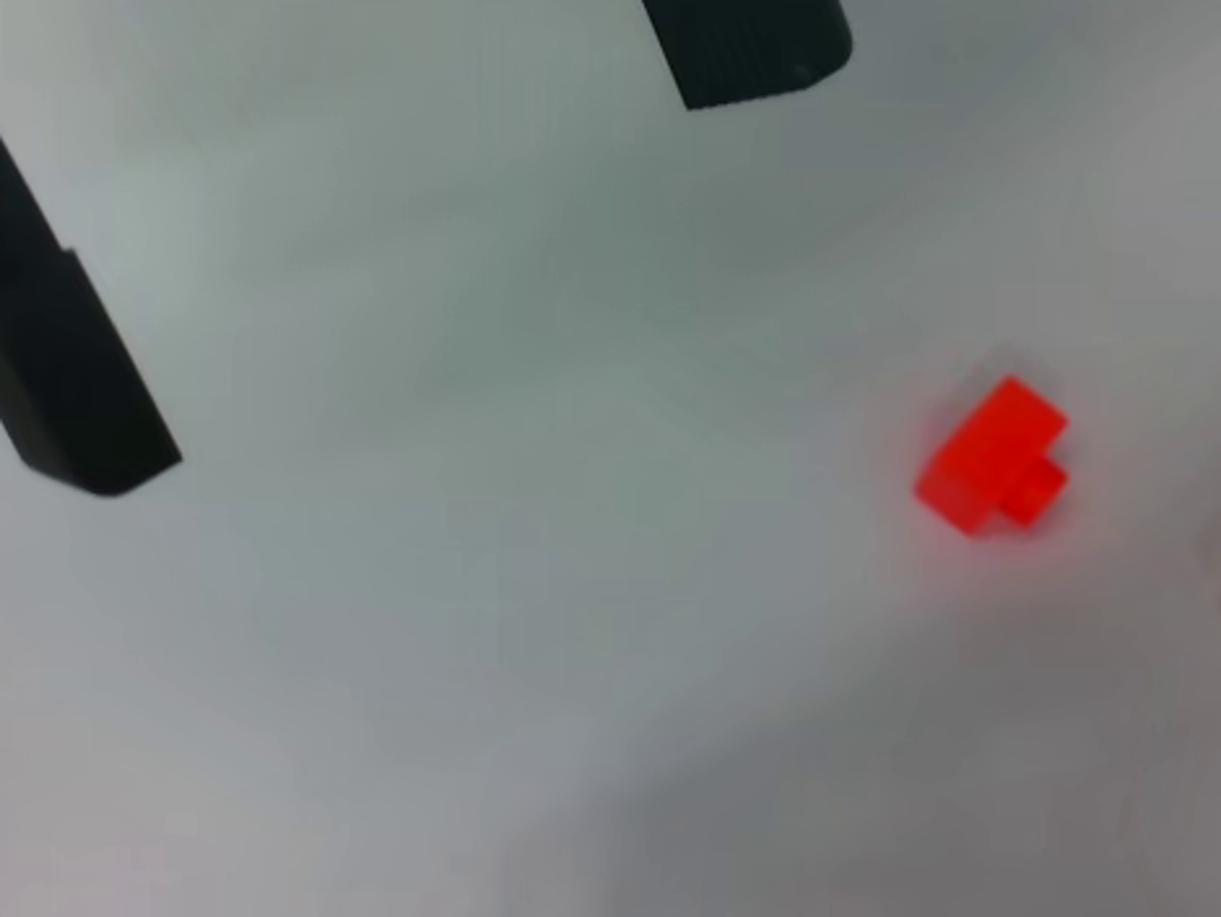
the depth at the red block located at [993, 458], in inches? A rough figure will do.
8 inches
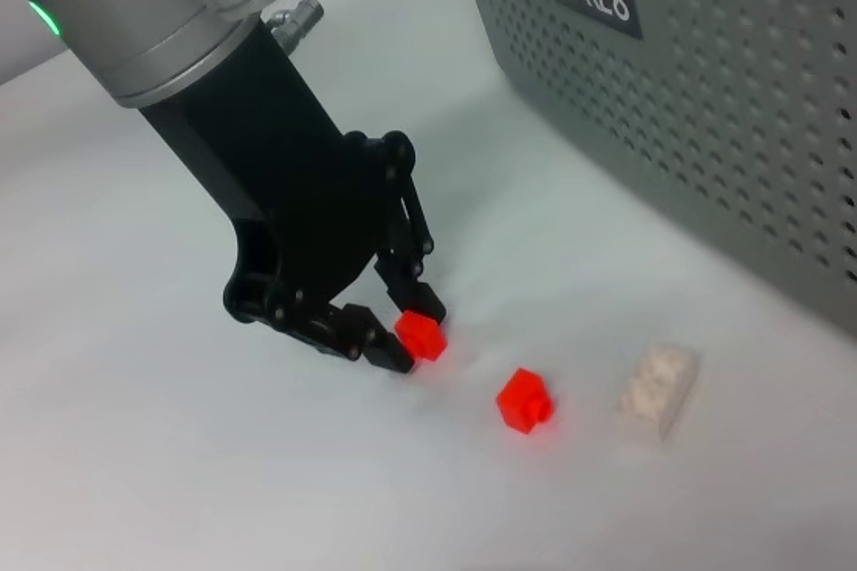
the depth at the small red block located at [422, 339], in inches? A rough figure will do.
14 inches
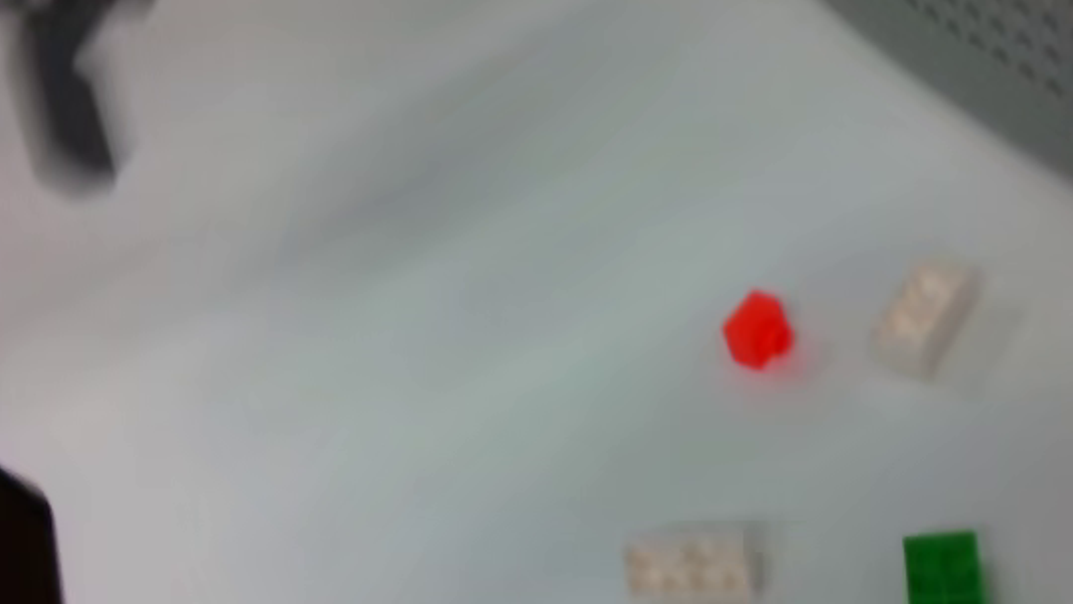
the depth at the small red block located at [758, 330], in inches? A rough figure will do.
13 inches
